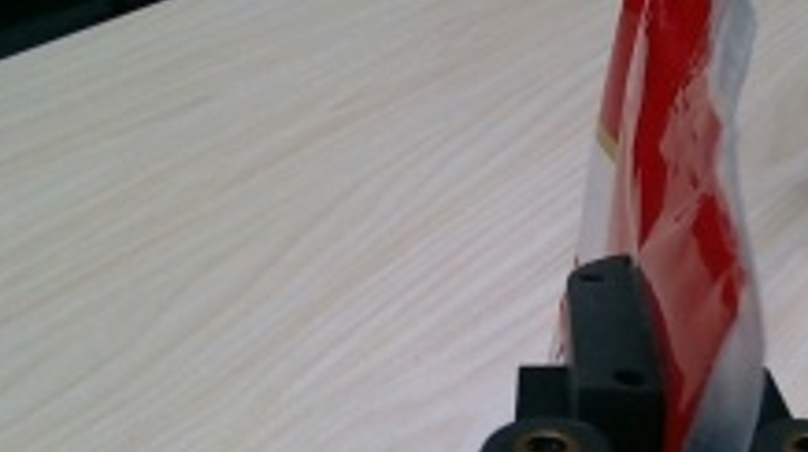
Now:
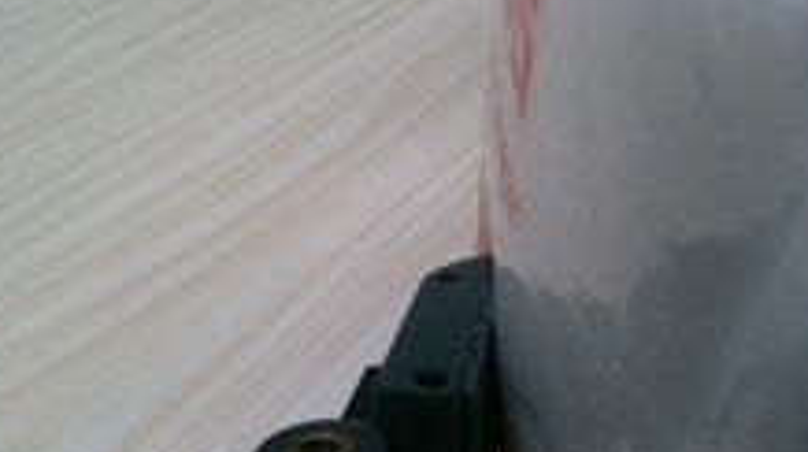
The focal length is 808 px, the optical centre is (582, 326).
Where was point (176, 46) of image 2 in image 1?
[508, 164]
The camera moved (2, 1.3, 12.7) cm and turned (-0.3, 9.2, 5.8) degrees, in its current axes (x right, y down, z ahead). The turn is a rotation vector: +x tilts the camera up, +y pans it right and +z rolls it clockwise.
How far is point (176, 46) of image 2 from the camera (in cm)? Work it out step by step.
Same point in image 1: (508, 164)
Lens distortion: small
With the camera's turn undone = (508, 164) rotated by (0.3, -9.2, -5.8) degrees = (357, 170)
Disparity in x = 357 - 176 = 181 px
Pixels from centre = 357 - 582 = -225 px
Depth = (focal length * move right - pixels from centre * move ahead) / disparity = (808 * 2 - (-225) * 12.7) / 181 = (1616 - (-2857.5)) / 181 = 4473.5 / 181 = 24.7 cm
